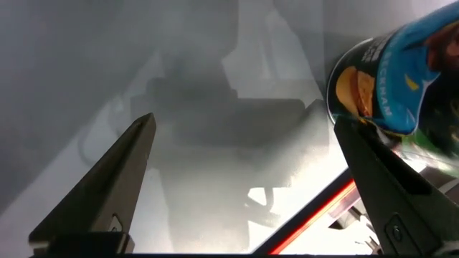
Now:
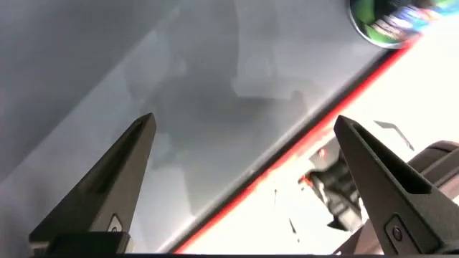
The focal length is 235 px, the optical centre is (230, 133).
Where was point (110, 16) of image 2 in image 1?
[67, 51]
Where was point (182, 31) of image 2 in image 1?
[163, 72]
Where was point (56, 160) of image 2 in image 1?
[10, 235]
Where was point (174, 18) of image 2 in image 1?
[152, 54]
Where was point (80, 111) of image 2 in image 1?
[37, 174]
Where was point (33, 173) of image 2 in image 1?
out of view
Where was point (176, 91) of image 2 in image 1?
[158, 149]
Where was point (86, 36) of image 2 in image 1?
[36, 79]
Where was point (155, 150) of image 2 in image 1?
[137, 220]
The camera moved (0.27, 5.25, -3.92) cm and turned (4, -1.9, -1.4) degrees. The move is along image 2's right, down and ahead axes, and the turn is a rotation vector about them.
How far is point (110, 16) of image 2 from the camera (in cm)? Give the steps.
In image 1: (67, 51)
Lens distortion: small
Without the rotation = (67, 51) rotated by (-4, 1.9, 1.4) degrees = (83, 67)
Parallax in y = 67 - 16 = 51 px
Pixels from centre = 67 - 133 = -66 px
Depth = (focal length × move down - pixels from centre × move ahead) / parallax = (235 × 5.25 - (-66) × (-3.92)) / 51 = (1233.75 - 258.72) / 51 = 975.03 / 51 = 19.1 cm
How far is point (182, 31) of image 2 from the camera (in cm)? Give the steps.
In image 1: (163, 72)
Lens distortion: small
Without the rotation = (163, 72) rotated by (-4, 1.9, 1.4) degrees = (174, 88)
Parallax in y = 88 - 31 = 57 px
Pixels from centre = 88 - 133 = -45 px
Depth = (focal length × move down - pixels from centre × move ahead) / parallax = (235 × 5.25 - (-45) × (-3.92)) / 57 = (1233.75 - 176.4) / 57 = 1057.35 / 57 = 18.5 cm
